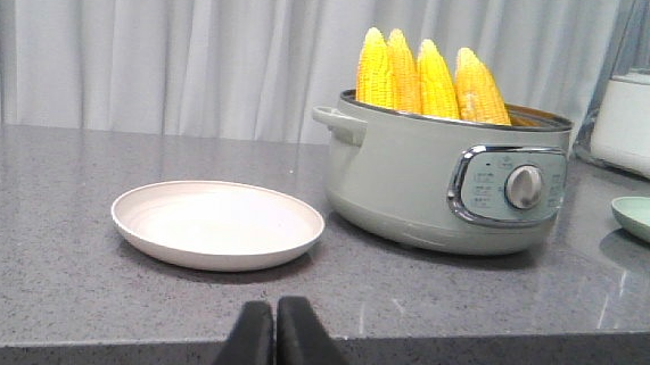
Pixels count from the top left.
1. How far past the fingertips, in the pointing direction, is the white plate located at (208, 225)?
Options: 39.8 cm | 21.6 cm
39.8 cm
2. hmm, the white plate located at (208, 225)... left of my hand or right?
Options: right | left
left
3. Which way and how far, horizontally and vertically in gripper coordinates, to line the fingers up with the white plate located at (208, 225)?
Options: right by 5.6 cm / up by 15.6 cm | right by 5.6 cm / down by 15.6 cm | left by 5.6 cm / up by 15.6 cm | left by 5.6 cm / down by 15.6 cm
left by 5.6 cm / down by 15.6 cm
